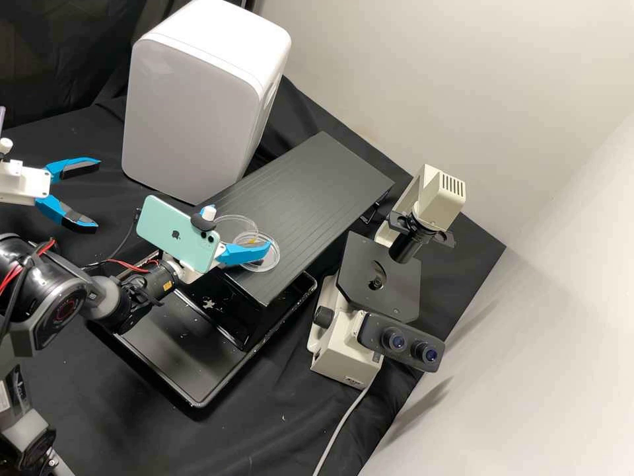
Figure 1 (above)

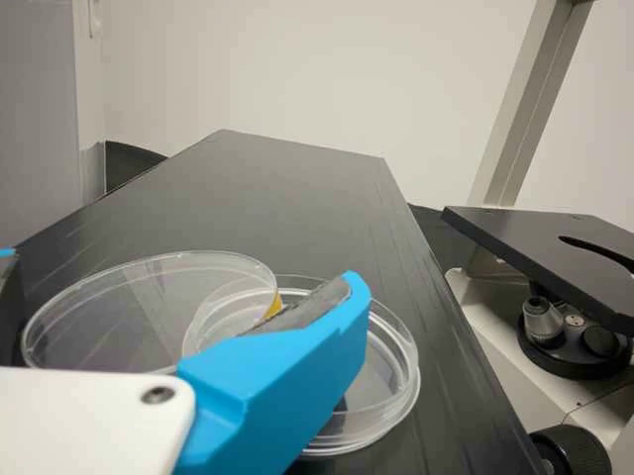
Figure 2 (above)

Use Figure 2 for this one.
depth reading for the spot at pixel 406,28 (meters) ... 0.930
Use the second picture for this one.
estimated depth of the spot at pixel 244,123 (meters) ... 1.043
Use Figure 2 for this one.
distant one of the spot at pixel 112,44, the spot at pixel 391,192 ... spot at pixel 112,44
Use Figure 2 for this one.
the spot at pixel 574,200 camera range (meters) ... 1.023
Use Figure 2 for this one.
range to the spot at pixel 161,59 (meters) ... 1.013
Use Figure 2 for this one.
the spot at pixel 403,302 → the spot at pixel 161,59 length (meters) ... 0.980
